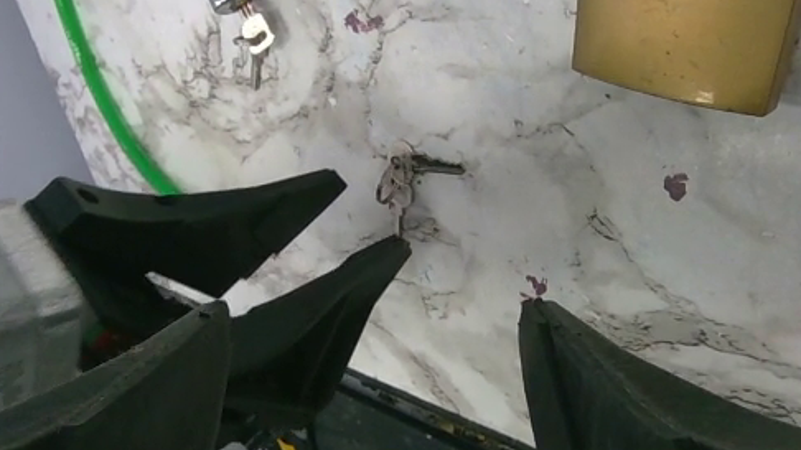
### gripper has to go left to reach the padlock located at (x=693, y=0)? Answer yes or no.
No

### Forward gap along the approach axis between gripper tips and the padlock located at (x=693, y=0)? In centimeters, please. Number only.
6.1

